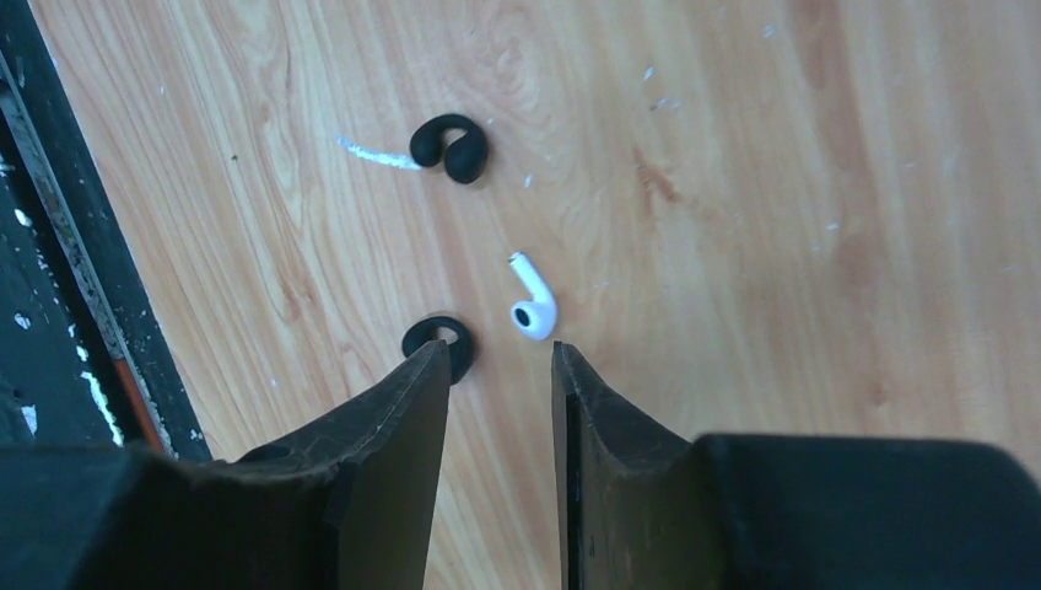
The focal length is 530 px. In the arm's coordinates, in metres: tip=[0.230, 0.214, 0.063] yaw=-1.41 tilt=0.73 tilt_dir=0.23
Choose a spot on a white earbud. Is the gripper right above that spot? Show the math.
White earbud: at (533, 314)
Where the gripper would land: (508, 321)
Offset right in the picture ≈ 0.010 m
Offset up in the picture ≈ 0.003 m
Picture right, in the arm's axes = (cos(yaw), sin(yaw)) = (cos(-1.41), sin(-1.41)) = (0.160, -0.987)
Picture up, in the arm's axes = (-sin(yaw), cos(yaw)) = (0.987, 0.160)
Move = offset right * picture right + offset up * picture up = 0.010 * (0.160, -0.987) + 0.003 * (0.987, 0.160) = (0.005, -0.009) m
New position = tip + move = (0.230, 0.214) + (0.005, -0.009) = (0.235, 0.205) m
Distance to move = sqrt(0.005^2 + (-0.009)^2) = 0.010 m
Lined up (within 0.02 m)? 0.010 < 0.02, so yes
